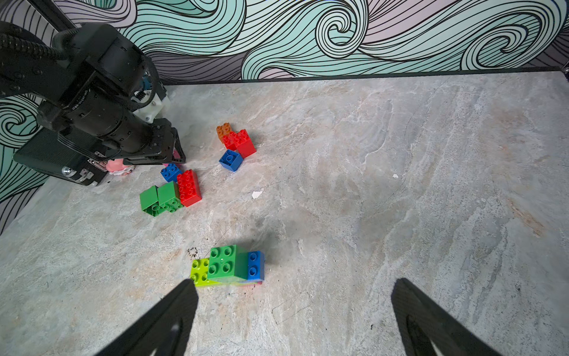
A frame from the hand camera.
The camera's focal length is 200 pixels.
1. If someone wrongly assumed the square blue brick located at (232, 160) and the green brick located at (228, 257) were equally far from the camera, would they underestimate or overestimate how big the square blue brick located at (232, 160) is compared with the green brick located at (228, 257)?
underestimate
2. Would the green brick located at (228, 257) lead if the green brick located at (228, 257) and the square blue brick located at (232, 160) got reeled in toward the camera together?
yes
3. Ranked by vertical place in the image, with rank 1 nearest the top edge, which of the green brick located at (228, 257) or the square blue brick located at (232, 160) has the higher-numbered rank?
the green brick
